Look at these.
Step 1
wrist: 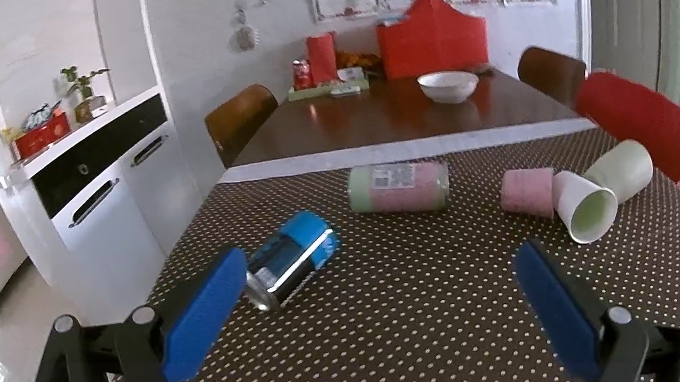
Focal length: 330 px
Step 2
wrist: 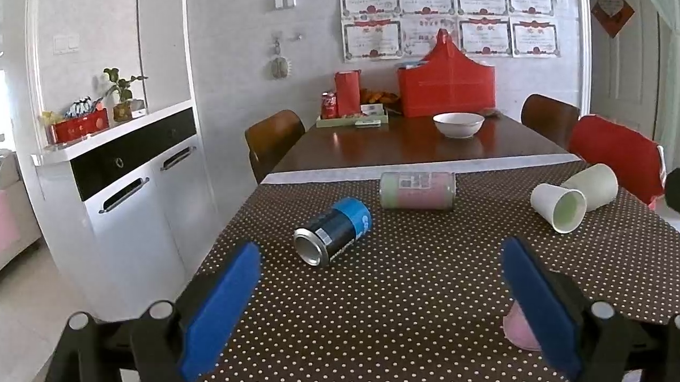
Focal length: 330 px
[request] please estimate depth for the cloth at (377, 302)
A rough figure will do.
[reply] 38 centimetres
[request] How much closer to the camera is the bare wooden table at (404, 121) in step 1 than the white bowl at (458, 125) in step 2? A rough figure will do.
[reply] 21 centimetres
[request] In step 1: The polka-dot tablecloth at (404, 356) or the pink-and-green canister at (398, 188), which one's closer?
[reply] the polka-dot tablecloth
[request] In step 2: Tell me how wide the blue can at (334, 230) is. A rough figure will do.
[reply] 6 centimetres
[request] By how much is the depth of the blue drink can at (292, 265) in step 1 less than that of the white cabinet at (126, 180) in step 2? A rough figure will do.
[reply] 69 centimetres
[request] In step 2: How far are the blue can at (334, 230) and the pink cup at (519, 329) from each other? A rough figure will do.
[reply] 28 centimetres
